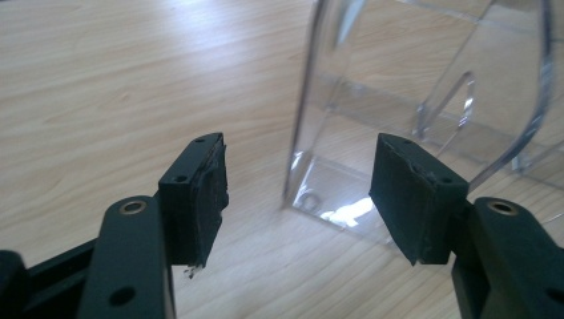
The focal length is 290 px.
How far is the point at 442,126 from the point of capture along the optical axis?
0.252m

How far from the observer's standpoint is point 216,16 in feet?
1.059

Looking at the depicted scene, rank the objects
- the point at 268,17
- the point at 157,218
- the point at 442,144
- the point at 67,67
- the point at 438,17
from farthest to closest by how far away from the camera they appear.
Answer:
the point at 438,17
the point at 268,17
the point at 67,67
the point at 442,144
the point at 157,218

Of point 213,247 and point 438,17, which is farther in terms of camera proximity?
point 438,17

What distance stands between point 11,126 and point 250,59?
0.204m

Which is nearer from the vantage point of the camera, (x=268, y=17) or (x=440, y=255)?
(x=440, y=255)

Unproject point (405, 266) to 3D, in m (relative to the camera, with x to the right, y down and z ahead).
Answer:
(0.078, 0.068, 0.183)

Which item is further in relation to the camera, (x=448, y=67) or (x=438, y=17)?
(x=438, y=17)

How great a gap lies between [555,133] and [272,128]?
25.3 cm

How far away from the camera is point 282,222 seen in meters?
0.194

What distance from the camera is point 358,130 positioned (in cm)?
24.3

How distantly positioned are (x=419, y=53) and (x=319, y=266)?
0.838 feet

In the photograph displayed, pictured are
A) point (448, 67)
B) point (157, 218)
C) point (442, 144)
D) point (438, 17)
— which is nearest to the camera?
point (157, 218)

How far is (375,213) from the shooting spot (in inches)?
7.96

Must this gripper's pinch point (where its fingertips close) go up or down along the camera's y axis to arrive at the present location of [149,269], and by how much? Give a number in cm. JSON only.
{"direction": "down", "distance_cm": 1.9}

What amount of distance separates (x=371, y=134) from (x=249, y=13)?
204mm

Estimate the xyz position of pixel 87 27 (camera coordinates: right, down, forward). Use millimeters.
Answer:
(-203, -138, 297)

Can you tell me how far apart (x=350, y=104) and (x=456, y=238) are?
197 mm

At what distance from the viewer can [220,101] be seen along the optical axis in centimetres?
25.1

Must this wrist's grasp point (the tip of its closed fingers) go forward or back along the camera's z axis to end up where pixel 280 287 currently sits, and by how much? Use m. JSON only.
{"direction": "forward", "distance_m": 0.060}

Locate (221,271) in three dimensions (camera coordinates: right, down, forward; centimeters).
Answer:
(-3.7, 6.8, 17.4)

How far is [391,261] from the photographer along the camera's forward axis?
0.184m

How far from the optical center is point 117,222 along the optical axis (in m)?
0.068

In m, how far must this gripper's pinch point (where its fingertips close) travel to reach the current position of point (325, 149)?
0.121

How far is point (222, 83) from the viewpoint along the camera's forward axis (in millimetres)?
264

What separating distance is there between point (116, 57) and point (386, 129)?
0.259 m

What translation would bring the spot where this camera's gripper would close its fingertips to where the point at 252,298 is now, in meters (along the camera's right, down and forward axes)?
(-0.027, 0.079, 0.056)
